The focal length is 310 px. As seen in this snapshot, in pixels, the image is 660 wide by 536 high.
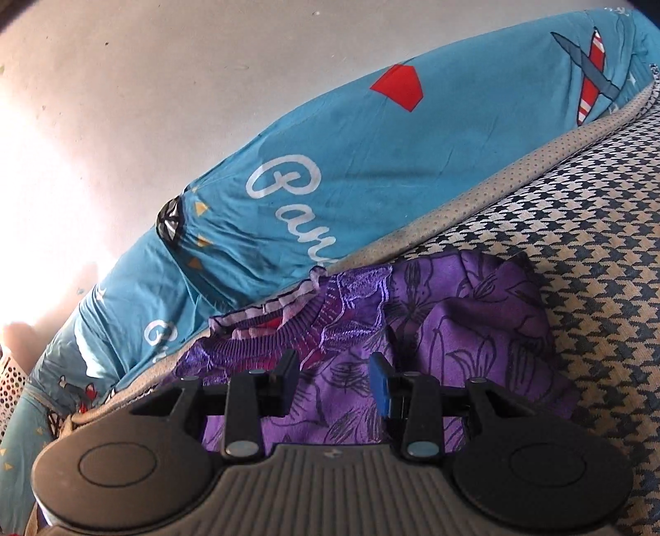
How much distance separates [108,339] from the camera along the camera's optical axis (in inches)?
16.81

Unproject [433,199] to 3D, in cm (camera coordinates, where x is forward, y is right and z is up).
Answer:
(32.6, 11.5, 9.9)

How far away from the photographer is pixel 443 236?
0.988 feet

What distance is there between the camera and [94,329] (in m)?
0.43

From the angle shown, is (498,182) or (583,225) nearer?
(583,225)

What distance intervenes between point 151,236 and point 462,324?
0.40 metres

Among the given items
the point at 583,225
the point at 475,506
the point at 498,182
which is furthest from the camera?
the point at 498,182

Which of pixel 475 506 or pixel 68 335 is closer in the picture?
pixel 475 506

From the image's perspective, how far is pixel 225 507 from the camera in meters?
0.04

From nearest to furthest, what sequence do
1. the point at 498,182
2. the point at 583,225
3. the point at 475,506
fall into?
1. the point at 475,506
2. the point at 583,225
3. the point at 498,182

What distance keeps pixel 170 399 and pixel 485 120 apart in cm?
38.2

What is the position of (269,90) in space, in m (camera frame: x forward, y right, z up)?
(0.340, -0.082, 0.257)

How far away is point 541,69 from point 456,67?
128 mm

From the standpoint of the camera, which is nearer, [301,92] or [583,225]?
[583,225]

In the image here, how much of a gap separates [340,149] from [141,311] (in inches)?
14.48

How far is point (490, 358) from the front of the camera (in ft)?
0.50

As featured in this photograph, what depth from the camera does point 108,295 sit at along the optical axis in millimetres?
404

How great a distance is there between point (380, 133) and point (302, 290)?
0.636ft

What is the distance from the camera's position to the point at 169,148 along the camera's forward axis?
367 millimetres

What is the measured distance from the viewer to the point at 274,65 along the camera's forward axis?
1.053ft

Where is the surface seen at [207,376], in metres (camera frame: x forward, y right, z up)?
(0.324, -0.143, -0.103)

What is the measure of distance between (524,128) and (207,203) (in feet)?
1.31

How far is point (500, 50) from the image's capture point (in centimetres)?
25.3
